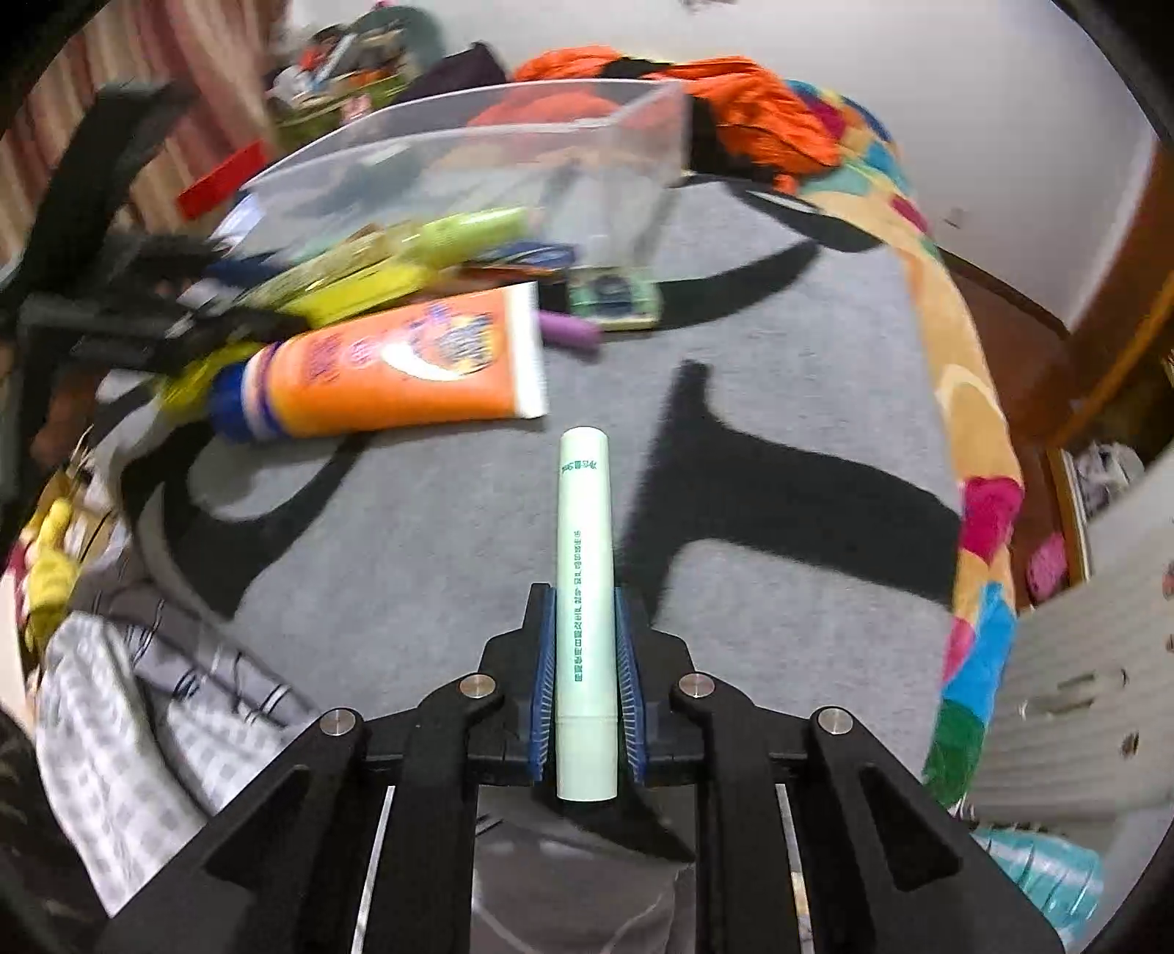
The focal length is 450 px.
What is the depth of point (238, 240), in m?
0.637
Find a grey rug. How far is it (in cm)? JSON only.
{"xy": [771, 353], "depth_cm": 16.6}
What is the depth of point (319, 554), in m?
0.133
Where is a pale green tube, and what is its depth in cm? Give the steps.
Pixel: (584, 602)
Edges: (555, 614), (615, 614)
Span in pixels = 615 - 555 = 60 px
Real span ~ 1.5 cm
Distance from the camera = focal length * real span / span in pixels = 450 * 1.5 / 60 = 11.2 cm
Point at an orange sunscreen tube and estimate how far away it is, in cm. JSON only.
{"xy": [397, 375], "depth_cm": 14.2}
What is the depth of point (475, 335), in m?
0.151
